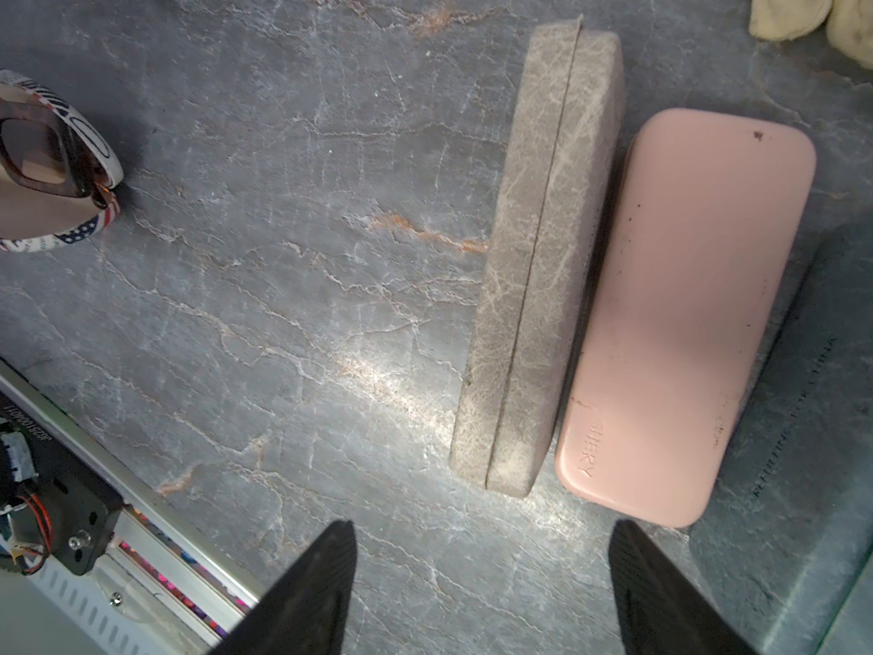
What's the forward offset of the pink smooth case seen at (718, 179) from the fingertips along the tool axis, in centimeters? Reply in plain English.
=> In the gripper's forward direction, the gap from the tips to the pink smooth case seen at (718, 179) measures 9.7 centimeters.
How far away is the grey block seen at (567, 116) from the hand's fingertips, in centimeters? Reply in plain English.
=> Straight-line range from the fingertips to the grey block seen at (567, 116): 12.6 centimeters.
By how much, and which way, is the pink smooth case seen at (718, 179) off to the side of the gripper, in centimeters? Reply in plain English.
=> For the fingers to line up with the pink smooth case seen at (718, 179), the hand should shift 9.4 centimeters right.
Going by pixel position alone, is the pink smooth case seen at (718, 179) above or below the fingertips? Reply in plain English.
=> The pink smooth case seen at (718, 179) appears above the fingertips in the frame.
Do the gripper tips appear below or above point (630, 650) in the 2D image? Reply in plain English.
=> In the 2D image, the gripper tips are above point (630, 650).
